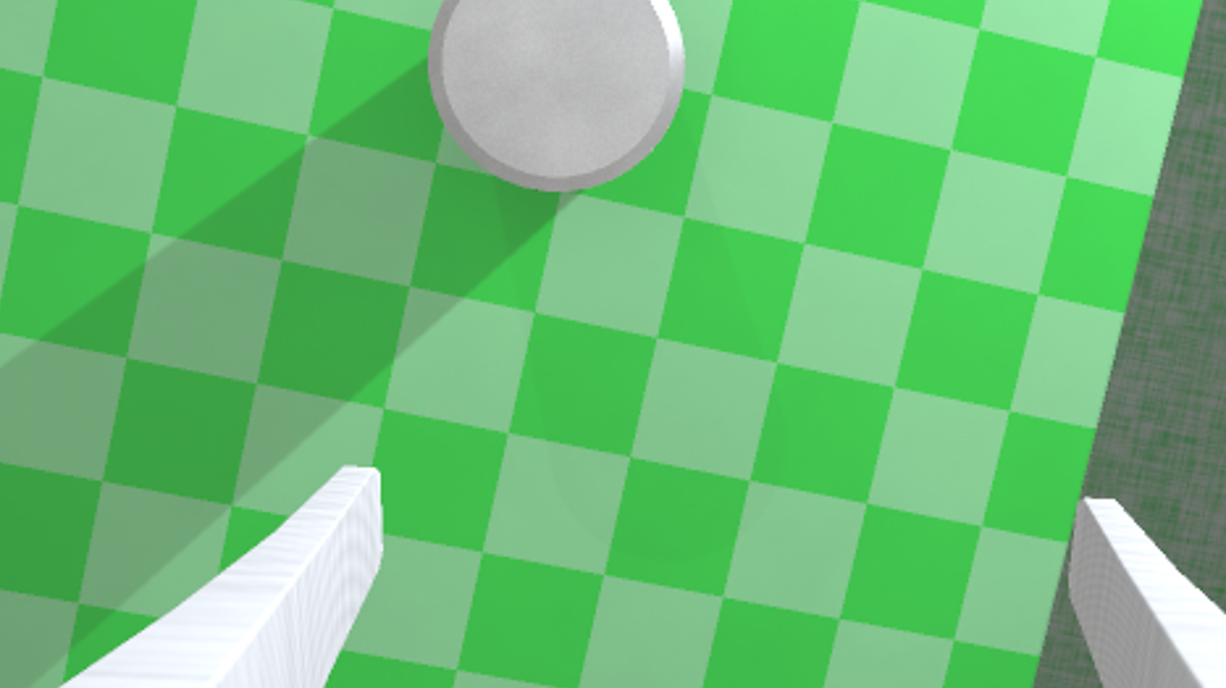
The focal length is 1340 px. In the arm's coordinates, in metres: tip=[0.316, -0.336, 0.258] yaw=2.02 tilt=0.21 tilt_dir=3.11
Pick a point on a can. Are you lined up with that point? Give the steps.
Can: at (555, 64)
Going straight down, the gripper lands at: (640, 215)
Gap right in the picture ≈ -0.027 m
Gap up in the picture ≈ 0.048 m
Picture right, in the arm's axes = (cos(yaw), sin(yaw)) = (cos(2.02), sin(2.02)) = (-0.434, 0.901)
Picture up, in the arm's axes = (-sin(yaw), cos(yaw)) = (-0.901, -0.434)
Move = gap right * picture right + gap up * picture up = -0.027 * (-0.434, 0.901) + 0.048 * (-0.901, -0.434) = (-0.032, -0.045) m
Target = tip + move = (0.316, -0.336) + (-0.032, -0.045) = (0.284, -0.381) m
Length of the move = sqrt((-0.032)^2 + (-0.045)^2) = 0.055 m
Lined up (within 0.02 m)? 0.055 >= 0.02, so no
